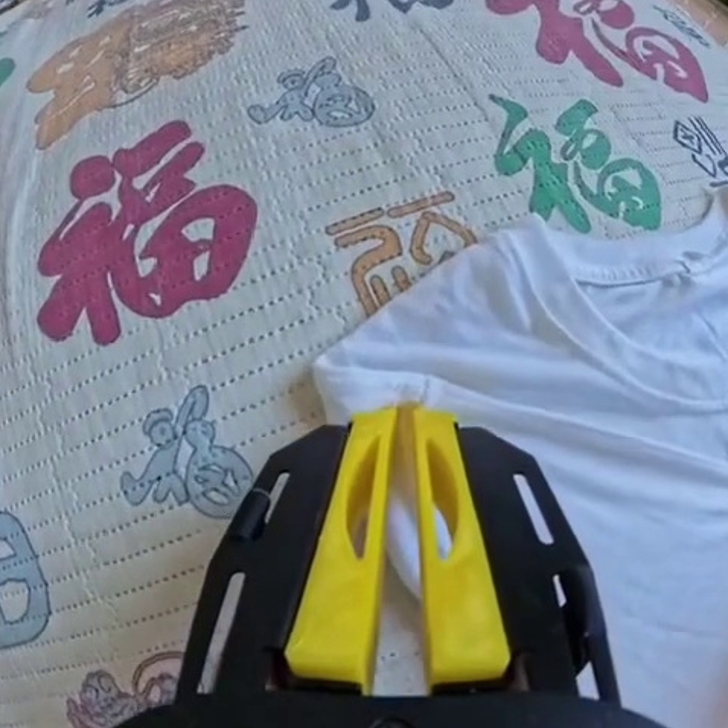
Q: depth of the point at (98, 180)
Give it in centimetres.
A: The depth is 20.4 cm.
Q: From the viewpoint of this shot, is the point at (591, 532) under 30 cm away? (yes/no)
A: Yes
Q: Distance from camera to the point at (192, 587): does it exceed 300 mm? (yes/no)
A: No
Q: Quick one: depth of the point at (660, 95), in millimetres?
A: The depth is 233 mm.
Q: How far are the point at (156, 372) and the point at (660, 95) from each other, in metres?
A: 0.369 m
